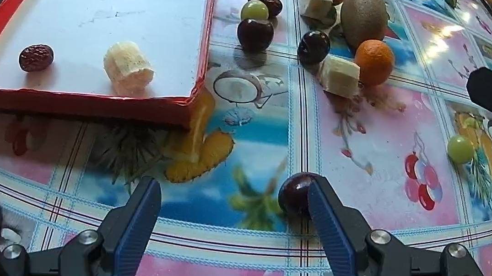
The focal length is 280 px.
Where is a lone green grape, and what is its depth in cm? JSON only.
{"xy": [461, 149], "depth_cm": 16.7}
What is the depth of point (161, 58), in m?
0.195
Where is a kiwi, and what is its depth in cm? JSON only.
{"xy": [364, 19], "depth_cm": 20.6}
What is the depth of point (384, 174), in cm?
16.8
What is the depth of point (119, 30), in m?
0.205
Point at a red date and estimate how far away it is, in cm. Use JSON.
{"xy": [36, 58], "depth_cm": 16.4}
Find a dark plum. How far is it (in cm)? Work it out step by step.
Position in the image: (295, 194)
Edges: (290, 216), (301, 171)
Apparent size = sqrt((301 - 290)**2 + (216 - 171)**2) = 46 px
Physical size ~ 2.4 cm
Depth = focal length * physical size / apparent size = 280 * 2.4 / 46 = 14.6 cm
